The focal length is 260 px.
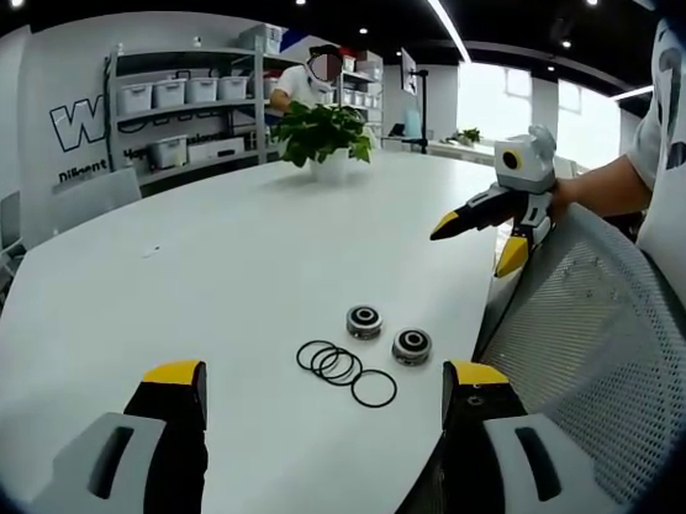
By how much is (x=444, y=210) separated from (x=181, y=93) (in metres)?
2.196

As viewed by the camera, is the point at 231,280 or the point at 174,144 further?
the point at 174,144

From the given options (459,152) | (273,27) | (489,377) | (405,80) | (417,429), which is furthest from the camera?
(459,152)

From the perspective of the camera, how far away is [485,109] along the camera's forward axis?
405.4 centimetres

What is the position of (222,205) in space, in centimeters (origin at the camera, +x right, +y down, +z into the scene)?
(-36.1, -15.3, 71.7)

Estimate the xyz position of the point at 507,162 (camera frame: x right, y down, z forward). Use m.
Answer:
(0.201, -0.112, 0.257)

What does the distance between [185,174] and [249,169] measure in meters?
1.686

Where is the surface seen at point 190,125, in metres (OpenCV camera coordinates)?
(-1.636, -1.407, 2.203)

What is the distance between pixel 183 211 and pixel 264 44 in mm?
2480

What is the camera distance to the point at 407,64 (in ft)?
5.505

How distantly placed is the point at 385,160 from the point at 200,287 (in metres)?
1.295

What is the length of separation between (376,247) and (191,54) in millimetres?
2453

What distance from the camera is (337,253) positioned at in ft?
1.526

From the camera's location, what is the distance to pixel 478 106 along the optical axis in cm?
411.8

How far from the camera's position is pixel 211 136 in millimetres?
2473

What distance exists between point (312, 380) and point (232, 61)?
3.046 meters

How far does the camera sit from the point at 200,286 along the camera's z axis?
14.38 inches

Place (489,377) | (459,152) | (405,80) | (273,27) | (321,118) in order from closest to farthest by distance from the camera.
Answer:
(489,377)
(321,118)
(405,80)
(273,27)
(459,152)

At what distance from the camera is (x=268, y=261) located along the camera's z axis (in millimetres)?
436

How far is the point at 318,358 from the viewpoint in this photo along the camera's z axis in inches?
10.42

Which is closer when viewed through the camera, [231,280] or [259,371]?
[259,371]

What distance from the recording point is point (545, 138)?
21.4cm

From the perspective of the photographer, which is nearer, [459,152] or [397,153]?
[397,153]
